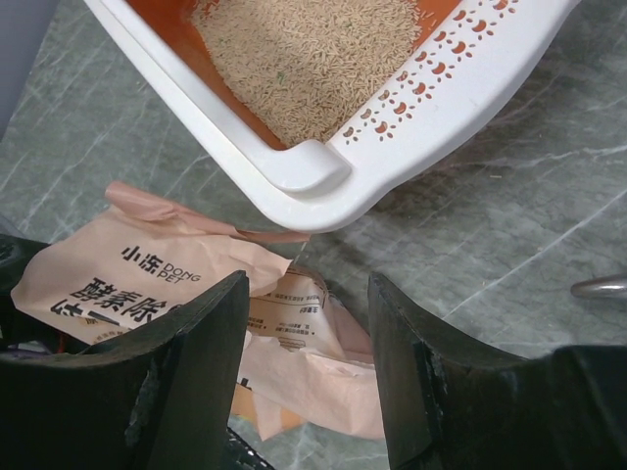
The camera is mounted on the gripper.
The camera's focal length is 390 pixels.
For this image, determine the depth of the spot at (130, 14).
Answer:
~24.5 cm
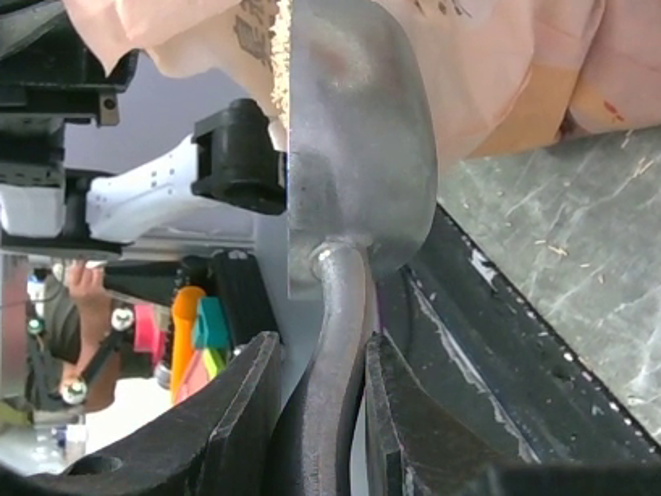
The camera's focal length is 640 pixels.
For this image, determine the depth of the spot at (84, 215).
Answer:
~67.0 cm
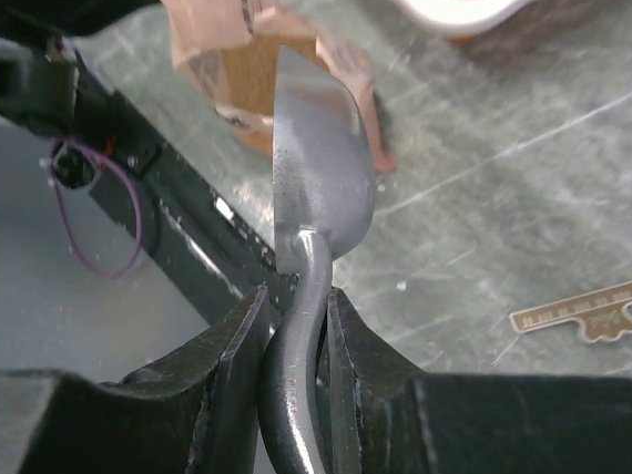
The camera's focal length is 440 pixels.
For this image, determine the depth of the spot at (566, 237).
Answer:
~41.7 cm
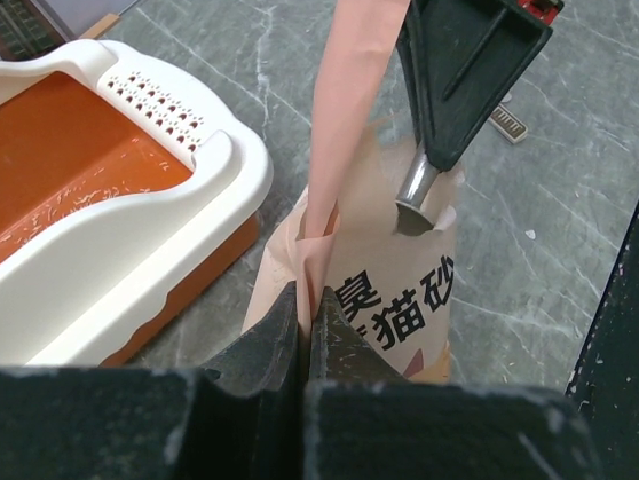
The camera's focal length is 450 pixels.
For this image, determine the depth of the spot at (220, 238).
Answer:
~32.4 cm
